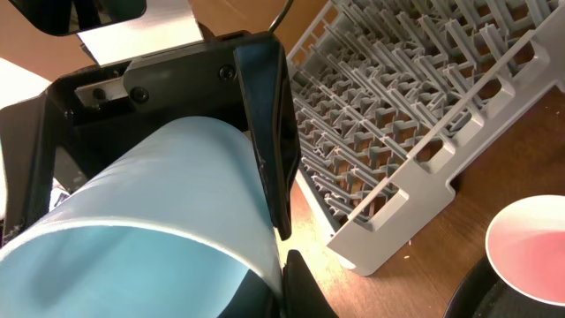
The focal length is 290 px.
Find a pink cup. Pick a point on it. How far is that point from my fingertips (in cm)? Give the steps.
Where the fingertips would meet: at (279, 263), depth ~ 9.5 cm
Pink cup: at (524, 244), depth ~ 22.8 cm
Forward = object depth - fingertip depth = 22.8 - 9.5 = 13.3 cm
Right of the fingertips ~ 19.7 cm
Down from the fingertips ~ 3.4 cm
Straight-line distance = sqrt(forward**2 + right**2 + down**2) = sqrt(13.3**2 + 19.7**2 + 3.4**2) = 24.0 cm
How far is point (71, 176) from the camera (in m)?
0.128
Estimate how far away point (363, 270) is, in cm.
38.4
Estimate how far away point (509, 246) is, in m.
0.227
